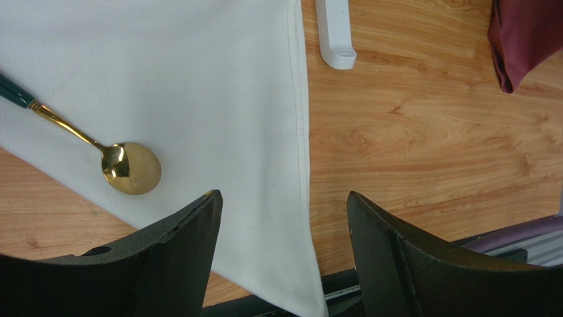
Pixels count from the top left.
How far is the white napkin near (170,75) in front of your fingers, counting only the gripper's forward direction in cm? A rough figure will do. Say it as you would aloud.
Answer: Thirteen centimetres.
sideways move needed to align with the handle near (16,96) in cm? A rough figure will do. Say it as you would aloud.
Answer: Left nineteen centimetres.
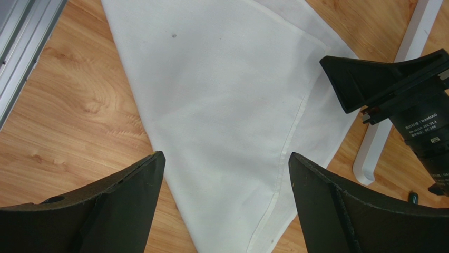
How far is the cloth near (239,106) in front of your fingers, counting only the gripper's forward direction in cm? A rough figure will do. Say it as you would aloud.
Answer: Fifteen centimetres.
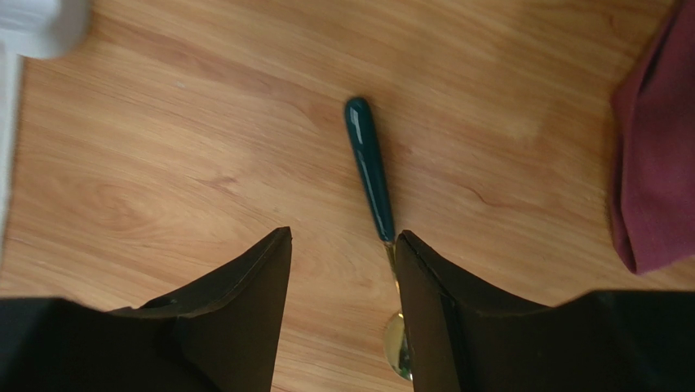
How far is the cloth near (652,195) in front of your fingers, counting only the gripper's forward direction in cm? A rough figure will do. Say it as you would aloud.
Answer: Four centimetres.
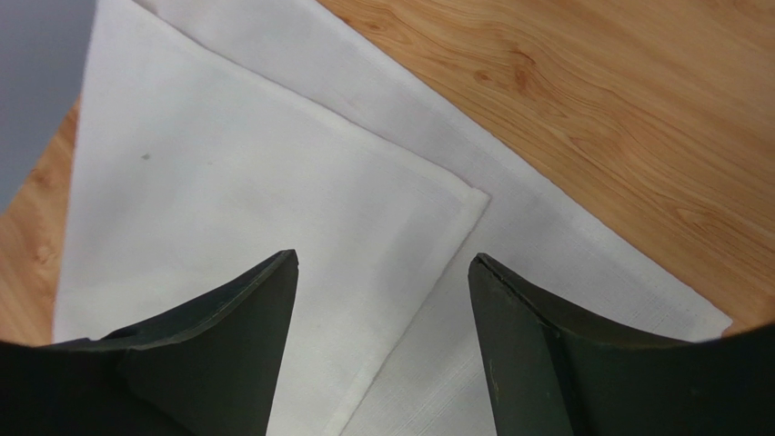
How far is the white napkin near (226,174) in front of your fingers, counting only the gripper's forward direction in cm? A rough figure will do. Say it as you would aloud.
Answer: Ten centimetres.
